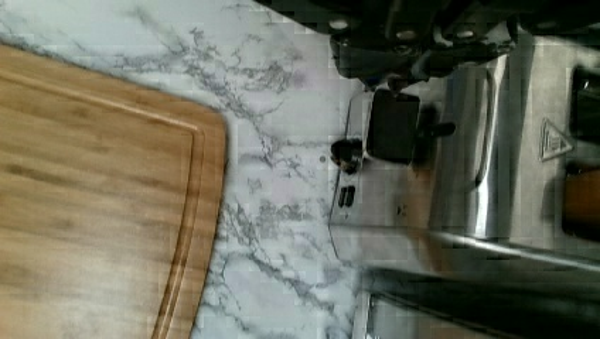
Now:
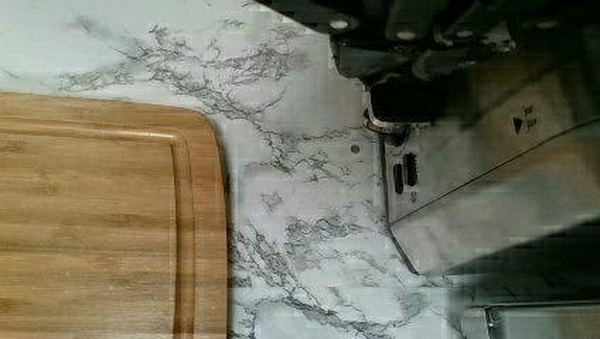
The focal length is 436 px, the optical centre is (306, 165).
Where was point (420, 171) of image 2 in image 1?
[355, 203]
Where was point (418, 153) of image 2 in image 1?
[357, 187]
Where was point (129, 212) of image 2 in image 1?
[155, 177]
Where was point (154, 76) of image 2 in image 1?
[187, 71]
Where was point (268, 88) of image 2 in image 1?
[270, 98]
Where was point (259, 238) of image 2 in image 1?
[240, 210]
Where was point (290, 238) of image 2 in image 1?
[261, 214]
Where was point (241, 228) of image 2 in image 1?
[229, 200]
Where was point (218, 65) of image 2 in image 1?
[237, 72]
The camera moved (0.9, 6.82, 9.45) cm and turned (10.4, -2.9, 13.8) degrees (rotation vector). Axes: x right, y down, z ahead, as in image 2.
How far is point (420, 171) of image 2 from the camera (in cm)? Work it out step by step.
Same point in image 1: (355, 203)
Lens distortion: small
Without the rotation = (355, 203) rotated by (-10.4, 2.9, -13.8) degrees = (397, 269)
Disparity in y = 269 - 171 = 98 px
Pixels from centre = 269 - 165 = 104 px
Depth = (focal length * move down - pixels from centre * move ahead) / disparity = (436 * 6.82 - 104 * 9.45) / 98 = (2973.52 - 982.8) / 98 = 1990.72 / 98 = 20.3 cm
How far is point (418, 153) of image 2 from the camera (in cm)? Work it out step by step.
Same point in image 1: (357, 187)
Lens distortion: small
Without the rotation = (357, 187) rotated by (-10.4, 2.9, -13.8) degrees = (394, 252)
Disparity in y = 252 - 153 = 99 px
Pixels from centre = 252 - 165 = 87 px
Depth = (focal length * move down - pixels from centre * move ahead) / disparity = (436 * 6.82 - 87 * 9.45) / 99 = (2973.52 - 822.15) / 99 = 2151.37 / 99 = 21.7 cm
